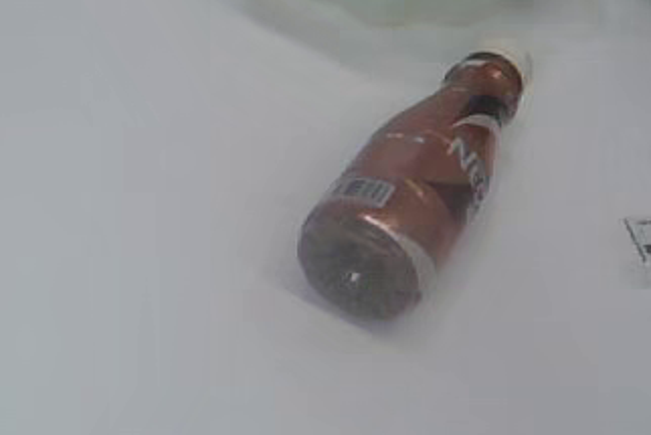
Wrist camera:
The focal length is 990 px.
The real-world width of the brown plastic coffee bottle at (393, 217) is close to 5.2 cm.
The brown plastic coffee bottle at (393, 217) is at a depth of 38.5 cm.
